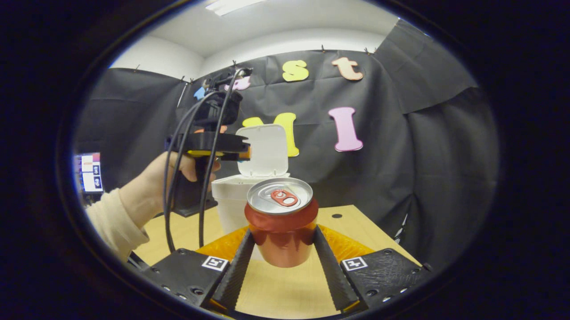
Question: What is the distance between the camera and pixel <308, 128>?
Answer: That's 81.0 centimeters.

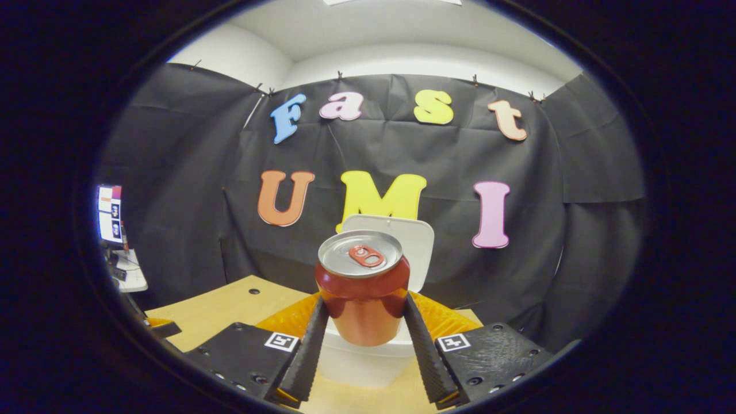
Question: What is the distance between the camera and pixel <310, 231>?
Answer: That's 77.7 centimeters.

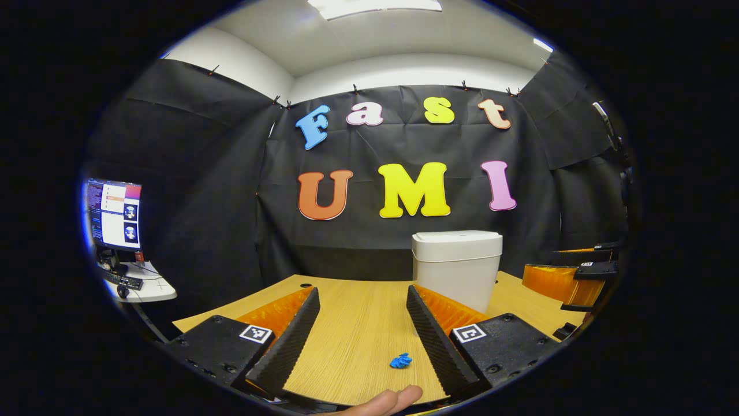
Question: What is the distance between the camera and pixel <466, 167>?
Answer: That's 83.5 centimeters.

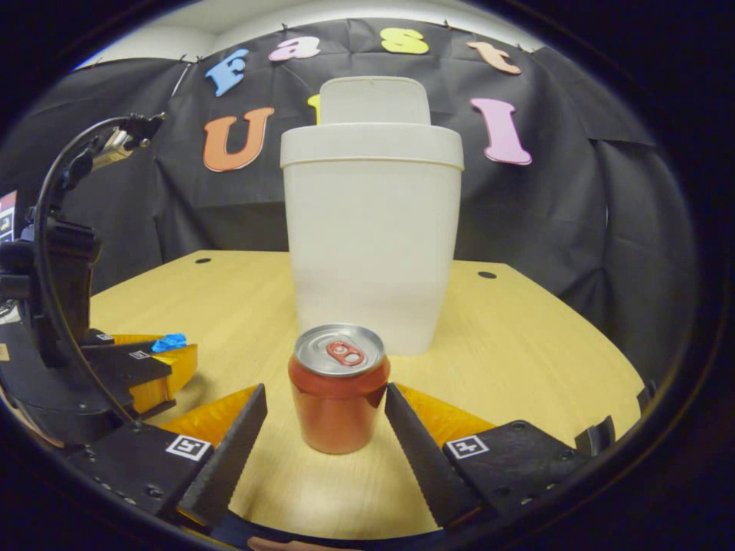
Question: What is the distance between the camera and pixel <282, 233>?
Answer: That's 77.5 centimeters.

